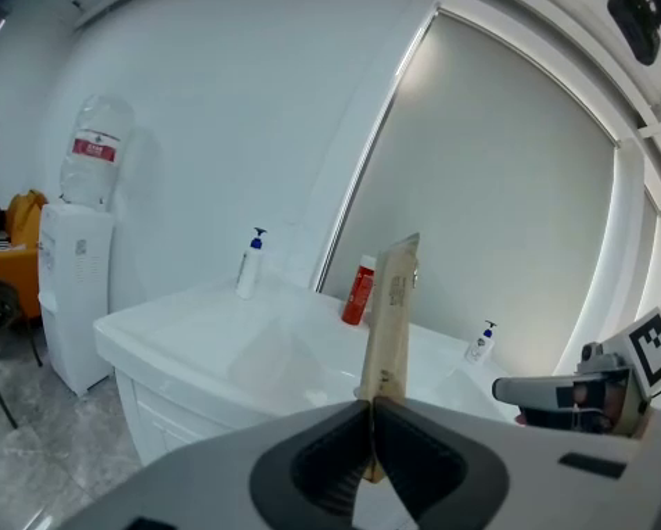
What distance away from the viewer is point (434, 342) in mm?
674

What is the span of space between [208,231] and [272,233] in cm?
24.6

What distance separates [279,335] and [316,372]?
0.487 ft

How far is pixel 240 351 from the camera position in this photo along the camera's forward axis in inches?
13.63

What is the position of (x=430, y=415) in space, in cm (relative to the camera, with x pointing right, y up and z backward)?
(4.0, -6.3, -6.7)

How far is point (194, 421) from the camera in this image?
23.2cm

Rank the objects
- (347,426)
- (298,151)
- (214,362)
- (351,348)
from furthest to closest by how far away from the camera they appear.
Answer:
(298,151)
(351,348)
(214,362)
(347,426)

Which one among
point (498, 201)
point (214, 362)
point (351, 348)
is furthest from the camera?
point (498, 201)

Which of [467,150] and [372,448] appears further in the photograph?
[467,150]

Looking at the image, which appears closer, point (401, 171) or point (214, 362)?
point (214, 362)

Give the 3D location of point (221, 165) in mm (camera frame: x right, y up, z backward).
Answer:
(-399, 359, -717)

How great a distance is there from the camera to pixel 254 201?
0.710 m

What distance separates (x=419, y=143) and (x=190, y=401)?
1055 mm

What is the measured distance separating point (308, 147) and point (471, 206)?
0.703 meters

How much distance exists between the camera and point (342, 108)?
0.666 m

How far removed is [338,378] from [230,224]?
2.028 feet

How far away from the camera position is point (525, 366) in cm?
77.9

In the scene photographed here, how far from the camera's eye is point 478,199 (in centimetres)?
77.7

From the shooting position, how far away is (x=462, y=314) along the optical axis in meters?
0.805

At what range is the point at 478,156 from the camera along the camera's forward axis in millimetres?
768

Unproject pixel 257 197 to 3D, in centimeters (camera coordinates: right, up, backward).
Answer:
(-25.0, 22.8, -70.8)

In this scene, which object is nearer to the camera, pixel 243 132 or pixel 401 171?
pixel 243 132

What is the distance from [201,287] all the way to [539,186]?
1500 millimetres
